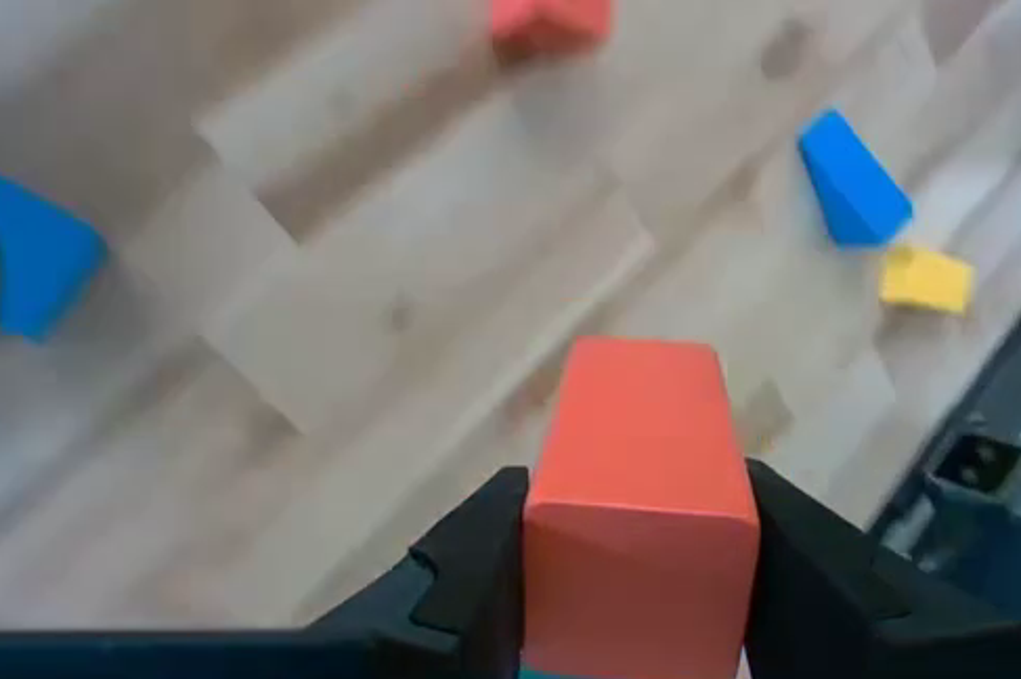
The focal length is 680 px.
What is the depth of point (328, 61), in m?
0.211
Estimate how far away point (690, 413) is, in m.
0.107
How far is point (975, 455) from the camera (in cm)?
39.6
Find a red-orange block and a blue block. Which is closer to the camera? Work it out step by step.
Red-orange block: at (640, 522), depth ≈ 8.3 cm
Blue block: at (864, 202), depth ≈ 32.3 cm
Compare the depths: 8.3 < 32.3
Answer: red-orange block
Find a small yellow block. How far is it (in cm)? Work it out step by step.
Location: (925, 275)
Edge pixels: (923, 306), (931, 250)
Apparent size = √((931 − 923)² + (306 − 250)²) = 57 px
True size ≈ 3.1 cm
Distance from the camera = focal length × true size / apparent size = 680 × 3.1 / 57 = 37.0 cm
